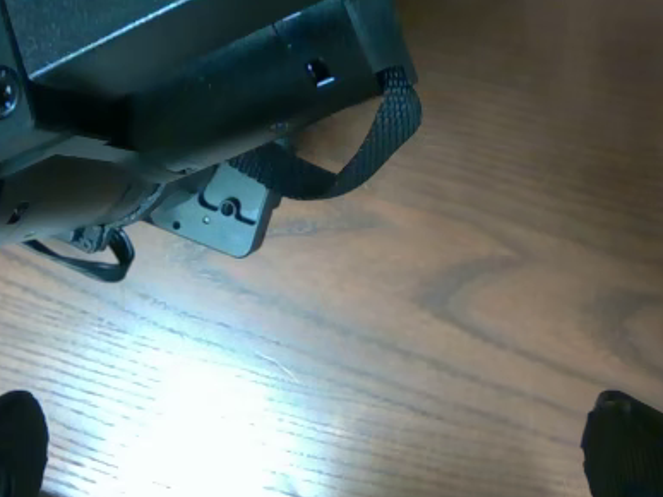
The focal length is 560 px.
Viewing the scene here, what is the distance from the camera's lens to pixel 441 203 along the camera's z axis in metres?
0.313

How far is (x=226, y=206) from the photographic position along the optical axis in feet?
0.676

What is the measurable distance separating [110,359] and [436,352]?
185mm

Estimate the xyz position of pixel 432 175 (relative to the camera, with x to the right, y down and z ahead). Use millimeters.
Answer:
(57, -41, 314)

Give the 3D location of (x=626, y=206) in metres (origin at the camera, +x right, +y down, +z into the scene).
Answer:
(0.163, -0.023, 0.311)

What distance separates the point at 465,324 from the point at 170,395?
0.170 meters

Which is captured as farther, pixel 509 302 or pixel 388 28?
pixel 509 302

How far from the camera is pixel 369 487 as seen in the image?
312 mm

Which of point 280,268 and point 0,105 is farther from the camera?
point 280,268

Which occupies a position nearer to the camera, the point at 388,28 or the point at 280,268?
the point at 388,28

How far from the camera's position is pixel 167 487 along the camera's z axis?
314 millimetres

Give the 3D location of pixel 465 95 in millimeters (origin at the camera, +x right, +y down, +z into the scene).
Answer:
(75, -87, 314)

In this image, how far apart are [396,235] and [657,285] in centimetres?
14.5

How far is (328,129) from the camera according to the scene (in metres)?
0.314

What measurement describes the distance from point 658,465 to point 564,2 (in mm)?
302

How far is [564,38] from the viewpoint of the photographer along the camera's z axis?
314 mm

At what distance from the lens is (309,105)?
0.106 meters

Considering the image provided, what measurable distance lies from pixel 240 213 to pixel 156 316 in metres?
0.138

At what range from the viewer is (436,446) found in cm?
31.1

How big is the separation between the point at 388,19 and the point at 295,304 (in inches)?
9.09

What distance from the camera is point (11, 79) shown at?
7.7cm
